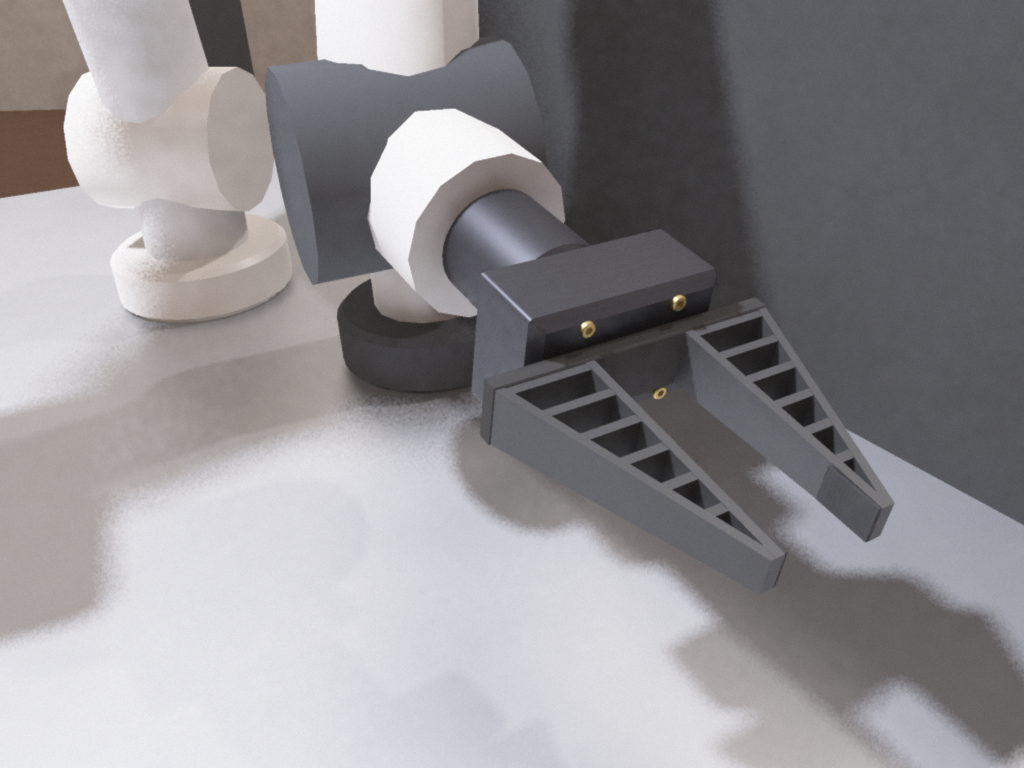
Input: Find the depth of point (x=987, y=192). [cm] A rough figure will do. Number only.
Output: 40
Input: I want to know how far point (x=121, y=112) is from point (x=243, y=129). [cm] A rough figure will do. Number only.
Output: 7
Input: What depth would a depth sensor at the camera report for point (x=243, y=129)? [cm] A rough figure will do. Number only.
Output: 64
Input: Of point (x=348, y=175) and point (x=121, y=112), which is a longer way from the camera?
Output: point (x=121, y=112)
